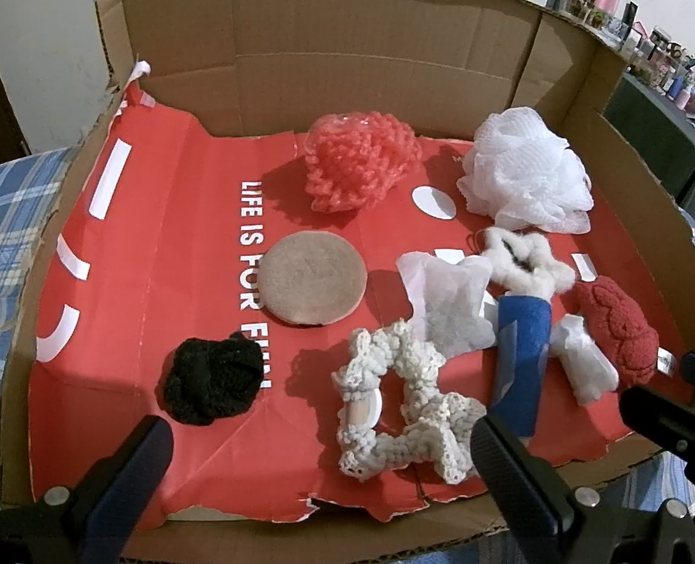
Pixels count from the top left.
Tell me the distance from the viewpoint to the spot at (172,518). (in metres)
0.114 m, roughly.
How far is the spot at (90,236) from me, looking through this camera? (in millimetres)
I'd say 147 mm.
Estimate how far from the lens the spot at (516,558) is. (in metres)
Roughly 0.121 m from the viewpoint.
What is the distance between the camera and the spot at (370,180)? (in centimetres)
18.7 cm from the camera.
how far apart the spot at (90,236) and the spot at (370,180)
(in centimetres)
Estimated: 14.3 cm.
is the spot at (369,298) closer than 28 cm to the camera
Yes
